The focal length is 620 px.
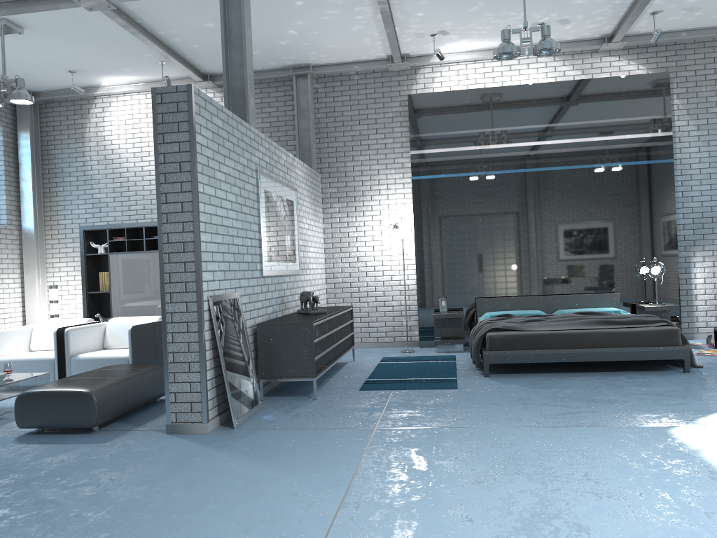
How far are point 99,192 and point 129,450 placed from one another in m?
6.28

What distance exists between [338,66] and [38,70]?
4051mm

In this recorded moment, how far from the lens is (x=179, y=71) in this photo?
28.5 feet

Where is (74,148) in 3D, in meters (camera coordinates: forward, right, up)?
(9.45, -4.32, 1.84)

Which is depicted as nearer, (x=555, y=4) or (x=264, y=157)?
(x=264, y=157)

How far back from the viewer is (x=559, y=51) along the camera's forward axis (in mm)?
5988

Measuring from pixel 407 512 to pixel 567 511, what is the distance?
0.71 metres

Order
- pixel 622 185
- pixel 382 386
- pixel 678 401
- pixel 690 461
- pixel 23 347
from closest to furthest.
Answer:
pixel 690 461 → pixel 678 401 → pixel 382 386 → pixel 23 347 → pixel 622 185

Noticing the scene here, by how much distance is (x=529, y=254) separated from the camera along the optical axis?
8328 millimetres

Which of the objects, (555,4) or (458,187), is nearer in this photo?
(555,4)

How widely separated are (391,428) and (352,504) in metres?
1.40

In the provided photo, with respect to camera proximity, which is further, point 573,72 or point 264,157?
point 573,72

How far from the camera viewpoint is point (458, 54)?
839cm

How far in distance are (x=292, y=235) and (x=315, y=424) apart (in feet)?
9.64

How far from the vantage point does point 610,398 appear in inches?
194

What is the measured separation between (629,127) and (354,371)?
4852mm

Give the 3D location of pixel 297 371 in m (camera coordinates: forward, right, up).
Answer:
(5.44, -0.54, -0.90)

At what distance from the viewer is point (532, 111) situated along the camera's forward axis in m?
8.32

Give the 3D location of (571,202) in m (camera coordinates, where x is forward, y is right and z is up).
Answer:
(8.25, 2.82, 0.89)

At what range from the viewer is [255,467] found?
3.60 metres

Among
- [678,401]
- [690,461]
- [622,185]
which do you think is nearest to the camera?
[690,461]

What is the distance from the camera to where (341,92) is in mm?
8843

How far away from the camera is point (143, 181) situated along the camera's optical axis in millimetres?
9289
